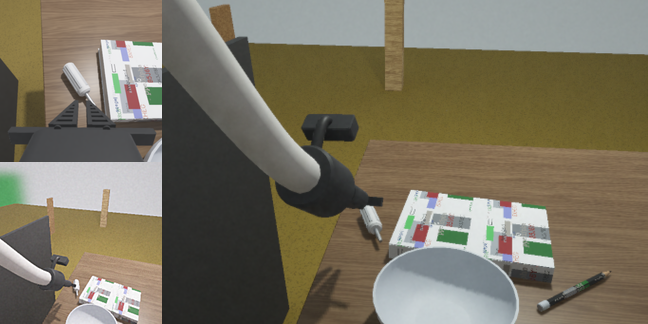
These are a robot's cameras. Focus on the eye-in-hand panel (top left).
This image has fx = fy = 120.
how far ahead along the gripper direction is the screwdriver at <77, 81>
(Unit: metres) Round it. 0.08 m.
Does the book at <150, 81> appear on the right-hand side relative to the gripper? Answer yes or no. Yes.
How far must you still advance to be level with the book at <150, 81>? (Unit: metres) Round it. 0.09 m.
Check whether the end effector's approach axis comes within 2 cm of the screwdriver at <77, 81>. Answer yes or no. Yes.
